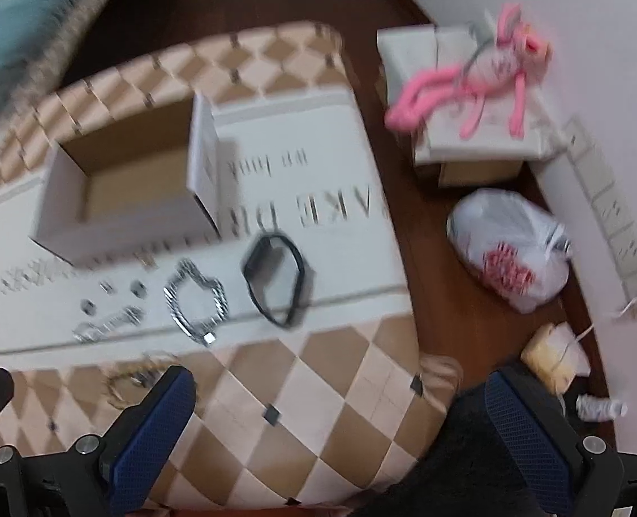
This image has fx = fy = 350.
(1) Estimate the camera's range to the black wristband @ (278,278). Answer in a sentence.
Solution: Measured from the camera, the black wristband @ (278,278) is 0.298m away.
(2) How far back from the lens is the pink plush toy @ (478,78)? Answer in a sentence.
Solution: From the lens, the pink plush toy @ (478,78) is about 0.658m away.
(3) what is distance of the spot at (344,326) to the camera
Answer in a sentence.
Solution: In camera coordinates, the spot at (344,326) has a depth of 0.282m.
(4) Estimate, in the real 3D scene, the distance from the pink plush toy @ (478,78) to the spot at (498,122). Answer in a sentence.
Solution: The real-world distance between the pink plush toy @ (478,78) and the spot at (498,122) is approximately 0.112m.
